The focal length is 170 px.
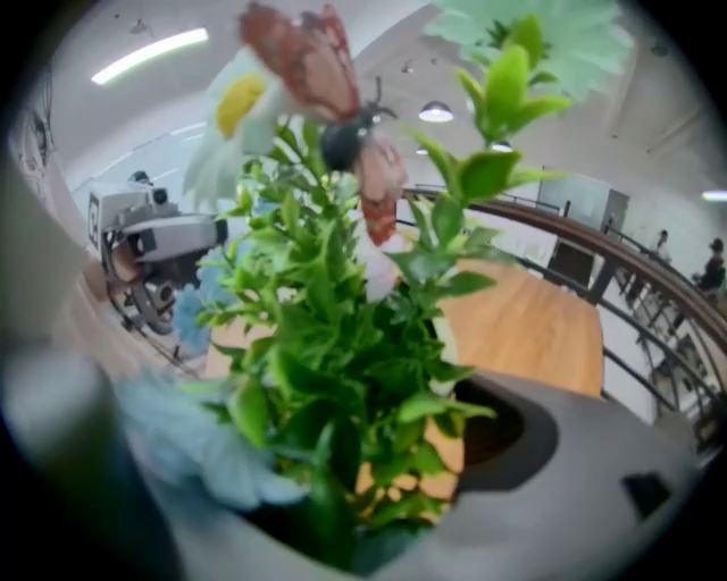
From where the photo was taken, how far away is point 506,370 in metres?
0.25

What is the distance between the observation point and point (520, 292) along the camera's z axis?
43.2 centimetres

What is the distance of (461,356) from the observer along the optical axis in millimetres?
292

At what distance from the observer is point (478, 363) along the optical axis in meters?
0.27

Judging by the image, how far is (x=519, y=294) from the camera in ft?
1.39

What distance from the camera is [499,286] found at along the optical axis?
1.534ft
